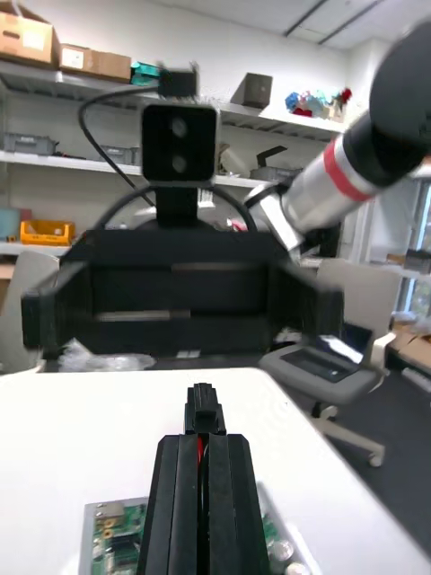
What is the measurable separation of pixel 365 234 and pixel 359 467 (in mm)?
2074

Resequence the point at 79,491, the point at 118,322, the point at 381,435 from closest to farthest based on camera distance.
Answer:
the point at 118,322 → the point at 79,491 → the point at 381,435

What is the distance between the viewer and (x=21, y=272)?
1.284 m

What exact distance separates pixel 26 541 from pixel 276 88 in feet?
10.952

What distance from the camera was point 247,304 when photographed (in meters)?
0.191

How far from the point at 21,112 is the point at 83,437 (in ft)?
8.912

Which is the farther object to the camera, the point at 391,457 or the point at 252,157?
the point at 252,157

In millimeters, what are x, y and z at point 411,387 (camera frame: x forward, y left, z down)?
(2703, -1541, 787)

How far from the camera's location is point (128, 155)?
254.2 centimetres

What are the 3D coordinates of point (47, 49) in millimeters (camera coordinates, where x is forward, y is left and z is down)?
(1915, 909, -1302)

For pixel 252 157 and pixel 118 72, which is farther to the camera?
pixel 252 157

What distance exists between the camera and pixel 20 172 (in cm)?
266.4

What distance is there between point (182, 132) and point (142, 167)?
2.9 centimetres

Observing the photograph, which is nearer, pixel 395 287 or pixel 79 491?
pixel 79 491

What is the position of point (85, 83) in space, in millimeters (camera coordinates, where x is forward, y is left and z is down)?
(2149, 781, -1253)

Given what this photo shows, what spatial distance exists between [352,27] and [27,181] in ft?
9.575

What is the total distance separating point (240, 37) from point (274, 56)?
32.9 cm

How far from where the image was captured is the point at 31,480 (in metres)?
0.563

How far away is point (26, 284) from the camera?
1207mm

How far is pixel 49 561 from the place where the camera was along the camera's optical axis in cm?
43.9

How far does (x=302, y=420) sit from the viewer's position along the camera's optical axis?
2.657 ft

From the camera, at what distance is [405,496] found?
1.564 metres

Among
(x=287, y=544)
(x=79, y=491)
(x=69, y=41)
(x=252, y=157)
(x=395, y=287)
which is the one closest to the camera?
(x=287, y=544)
